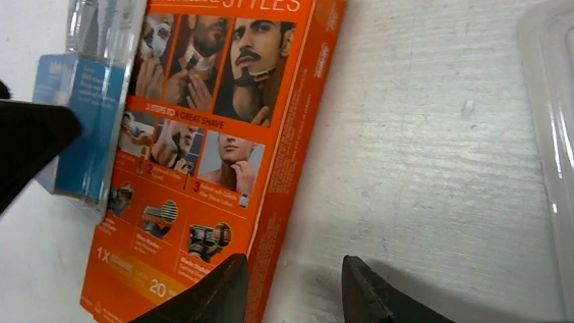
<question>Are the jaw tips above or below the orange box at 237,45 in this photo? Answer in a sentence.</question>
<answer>In the photo, the jaw tips are below the orange box at 237,45.</answer>
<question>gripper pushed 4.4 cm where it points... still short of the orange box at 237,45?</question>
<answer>Yes.</answer>
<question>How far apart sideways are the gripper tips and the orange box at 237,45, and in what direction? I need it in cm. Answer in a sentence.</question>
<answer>My estimate is 2 cm left.</answer>
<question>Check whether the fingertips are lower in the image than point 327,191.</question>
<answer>Yes.</answer>
